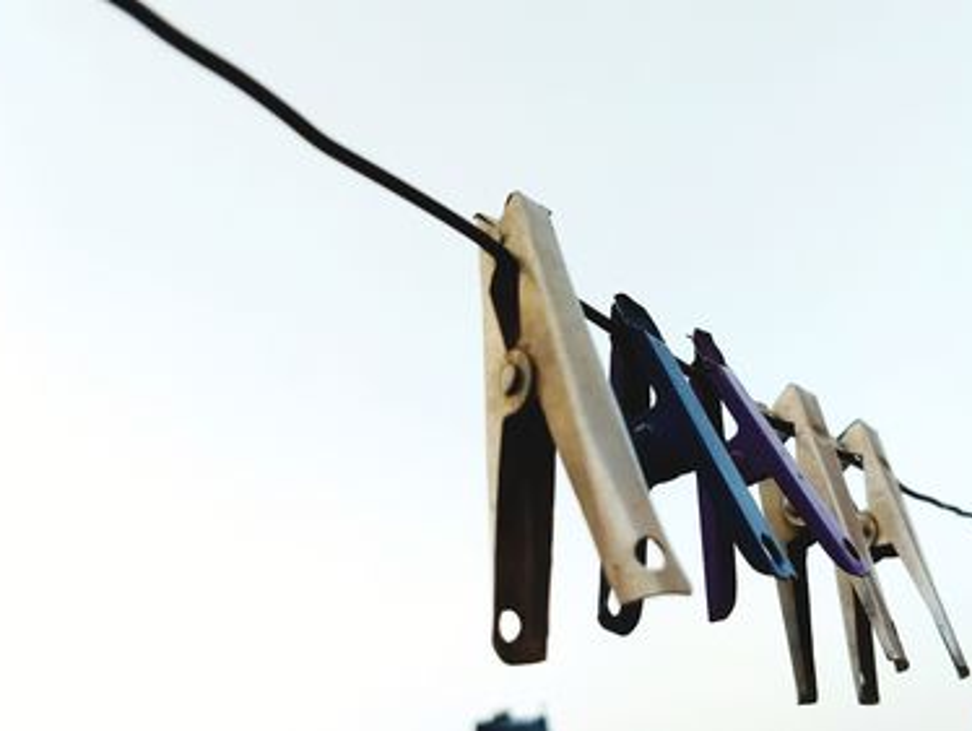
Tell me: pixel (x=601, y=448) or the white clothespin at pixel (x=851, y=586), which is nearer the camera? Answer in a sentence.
That's pixel (x=601, y=448).

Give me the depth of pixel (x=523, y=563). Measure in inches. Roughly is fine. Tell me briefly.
Roughly 7 inches from the viewpoint.

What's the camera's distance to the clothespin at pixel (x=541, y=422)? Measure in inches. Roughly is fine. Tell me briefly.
7 inches.

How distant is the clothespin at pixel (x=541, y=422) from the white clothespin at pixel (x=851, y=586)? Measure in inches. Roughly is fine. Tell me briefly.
Roughly 5 inches.

